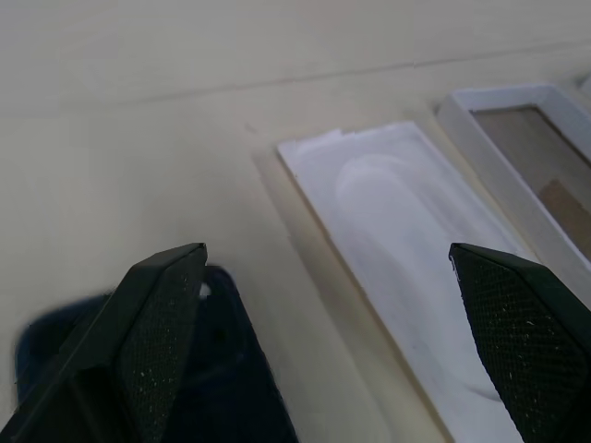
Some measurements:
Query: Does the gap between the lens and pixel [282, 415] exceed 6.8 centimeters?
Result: Yes
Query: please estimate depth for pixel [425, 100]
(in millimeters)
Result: ~256 millimeters
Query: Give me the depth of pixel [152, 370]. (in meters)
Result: ~0.066 meters
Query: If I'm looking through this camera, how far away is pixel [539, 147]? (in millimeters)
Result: ~261 millimeters
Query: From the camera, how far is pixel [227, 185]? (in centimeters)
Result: ~18.0 centimeters
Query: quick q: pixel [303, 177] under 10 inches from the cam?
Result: Yes
